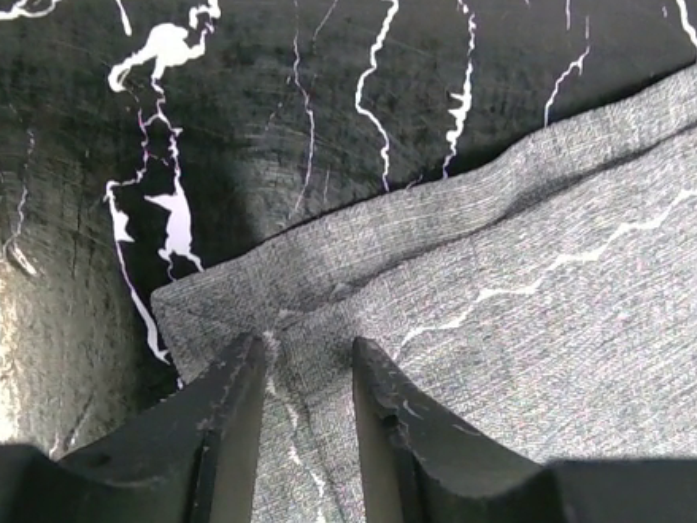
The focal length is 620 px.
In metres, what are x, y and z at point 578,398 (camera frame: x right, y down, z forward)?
(0.068, 0.040, 0.184)

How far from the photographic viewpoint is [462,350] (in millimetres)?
165

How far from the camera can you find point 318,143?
150 mm

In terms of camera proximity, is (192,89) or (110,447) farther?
(192,89)

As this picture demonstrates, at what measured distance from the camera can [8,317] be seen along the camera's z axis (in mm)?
133

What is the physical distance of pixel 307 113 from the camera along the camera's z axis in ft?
0.484

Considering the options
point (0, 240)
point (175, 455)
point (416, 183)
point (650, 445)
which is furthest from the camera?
point (650, 445)

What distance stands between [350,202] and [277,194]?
19mm

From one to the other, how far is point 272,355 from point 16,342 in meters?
0.058

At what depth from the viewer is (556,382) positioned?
0.180m

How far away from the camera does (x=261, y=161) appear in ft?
0.479

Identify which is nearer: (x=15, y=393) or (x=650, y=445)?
(x=15, y=393)

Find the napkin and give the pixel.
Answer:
(570, 313)

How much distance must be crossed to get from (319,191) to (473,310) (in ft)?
0.169

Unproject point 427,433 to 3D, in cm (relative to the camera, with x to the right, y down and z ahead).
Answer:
(1.1, 2.4, 8.8)

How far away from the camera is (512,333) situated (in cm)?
17.0

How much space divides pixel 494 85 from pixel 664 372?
105 millimetres

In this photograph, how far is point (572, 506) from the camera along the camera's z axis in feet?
0.124
